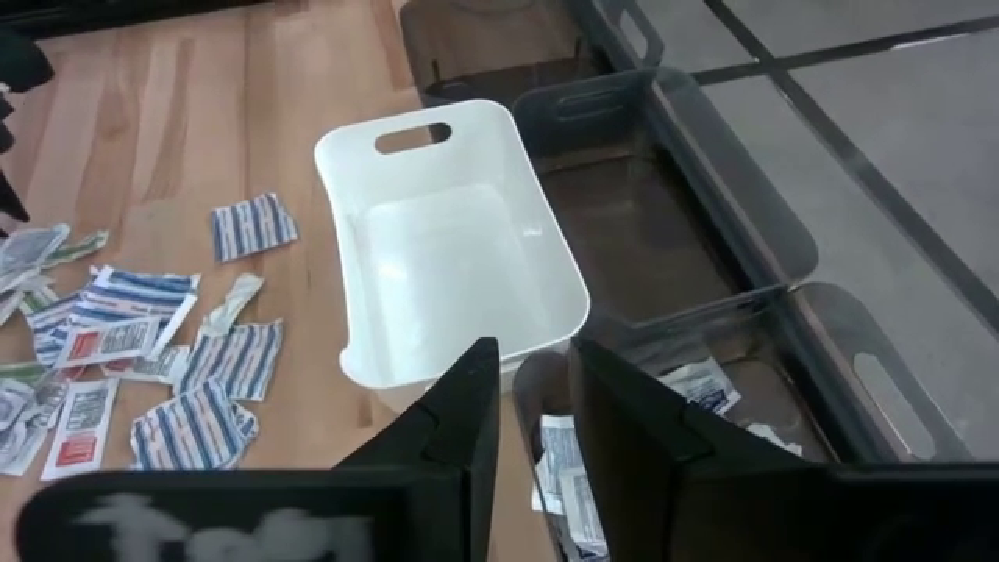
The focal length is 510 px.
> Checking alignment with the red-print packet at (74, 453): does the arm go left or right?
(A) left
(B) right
A
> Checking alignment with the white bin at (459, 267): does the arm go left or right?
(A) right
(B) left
B
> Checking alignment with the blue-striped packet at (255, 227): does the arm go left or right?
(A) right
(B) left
B
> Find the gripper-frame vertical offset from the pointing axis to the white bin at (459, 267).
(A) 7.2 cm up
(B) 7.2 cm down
B
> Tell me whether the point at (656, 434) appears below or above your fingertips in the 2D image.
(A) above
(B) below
B
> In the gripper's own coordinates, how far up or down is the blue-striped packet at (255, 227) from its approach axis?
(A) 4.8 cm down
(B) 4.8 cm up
A
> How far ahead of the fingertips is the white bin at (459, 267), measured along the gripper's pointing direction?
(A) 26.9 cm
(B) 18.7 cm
A
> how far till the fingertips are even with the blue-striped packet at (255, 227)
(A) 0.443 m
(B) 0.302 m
B
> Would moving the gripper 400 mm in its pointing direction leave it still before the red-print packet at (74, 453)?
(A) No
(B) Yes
A
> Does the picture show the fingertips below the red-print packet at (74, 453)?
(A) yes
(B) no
B
